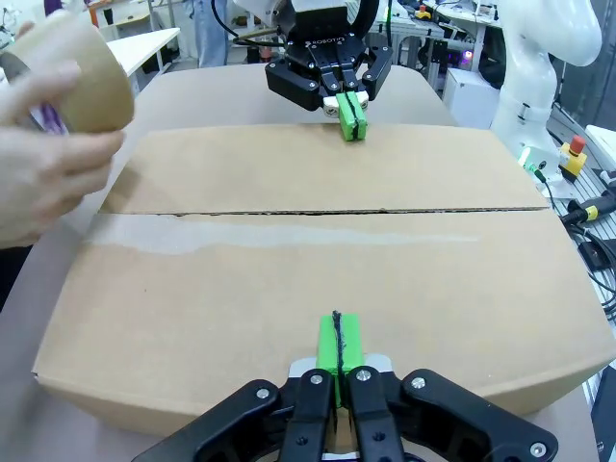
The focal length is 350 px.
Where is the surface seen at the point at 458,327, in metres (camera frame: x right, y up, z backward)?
(0.072, -0.044, -0.151)

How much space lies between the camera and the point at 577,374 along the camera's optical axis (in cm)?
13.6

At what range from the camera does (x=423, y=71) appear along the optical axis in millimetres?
1964

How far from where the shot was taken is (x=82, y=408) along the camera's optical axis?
0.156 meters

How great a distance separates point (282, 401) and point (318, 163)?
18.8 cm

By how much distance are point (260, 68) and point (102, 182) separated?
1.864 ft

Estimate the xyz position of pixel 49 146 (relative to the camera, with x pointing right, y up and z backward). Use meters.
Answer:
(-0.157, 0.054, -0.167)

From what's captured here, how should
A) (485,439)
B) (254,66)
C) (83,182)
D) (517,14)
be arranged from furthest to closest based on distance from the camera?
(254,66)
(517,14)
(83,182)
(485,439)

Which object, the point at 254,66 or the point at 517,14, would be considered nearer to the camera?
the point at 517,14

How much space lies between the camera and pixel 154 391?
0.131m

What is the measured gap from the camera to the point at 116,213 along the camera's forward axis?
0.205 m

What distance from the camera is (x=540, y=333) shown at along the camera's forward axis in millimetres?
145

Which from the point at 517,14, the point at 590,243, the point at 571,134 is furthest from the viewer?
the point at 571,134

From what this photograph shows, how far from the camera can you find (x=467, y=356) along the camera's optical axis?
14.1 centimetres

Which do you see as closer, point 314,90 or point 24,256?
point 314,90

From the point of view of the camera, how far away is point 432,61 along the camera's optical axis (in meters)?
1.811

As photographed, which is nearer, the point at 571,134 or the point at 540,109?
the point at 540,109

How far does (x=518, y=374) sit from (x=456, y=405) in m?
0.078

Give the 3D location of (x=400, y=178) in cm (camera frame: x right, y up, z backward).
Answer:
(6.8, 4.1, -24.3)

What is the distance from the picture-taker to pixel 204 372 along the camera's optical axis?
5.44 inches

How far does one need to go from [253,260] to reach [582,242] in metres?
0.648

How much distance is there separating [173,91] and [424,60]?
1.803 m

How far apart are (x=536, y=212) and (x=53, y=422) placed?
0.424m
